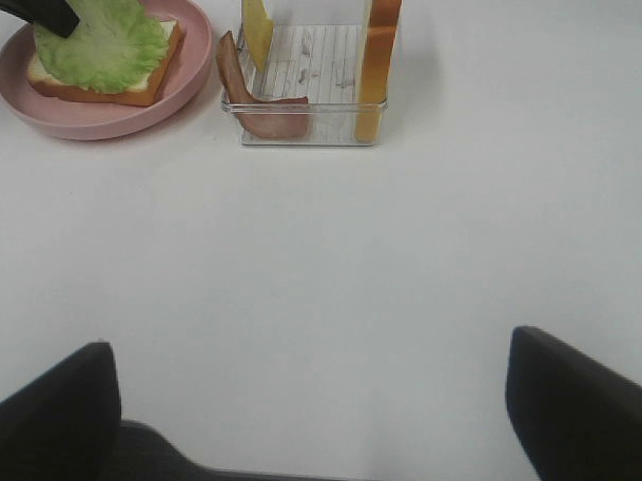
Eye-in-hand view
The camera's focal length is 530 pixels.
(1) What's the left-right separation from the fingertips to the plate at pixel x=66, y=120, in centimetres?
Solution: 20.5 cm to the left.
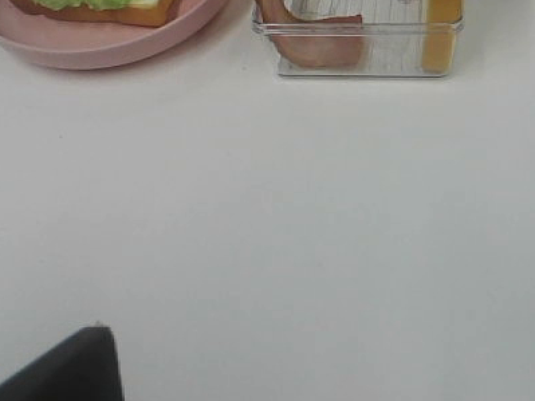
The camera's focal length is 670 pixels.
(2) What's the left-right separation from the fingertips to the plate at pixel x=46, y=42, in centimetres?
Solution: 21.2 cm to the left.
